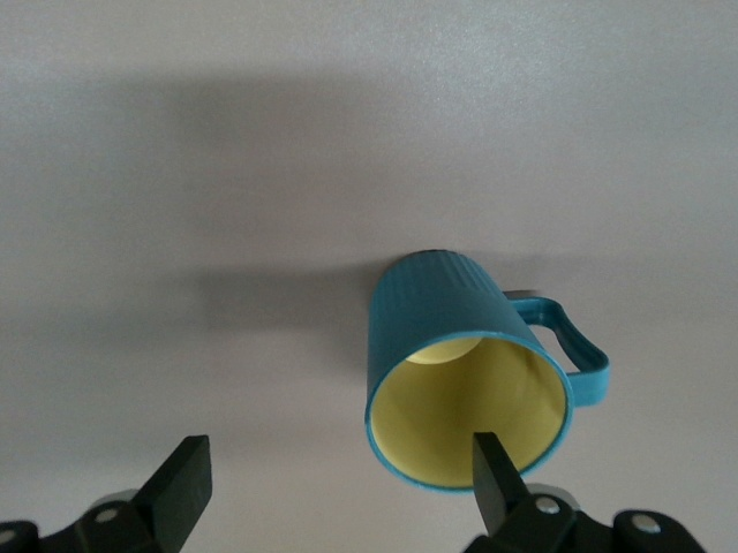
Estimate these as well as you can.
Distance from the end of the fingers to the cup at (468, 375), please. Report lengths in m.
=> 0.109 m
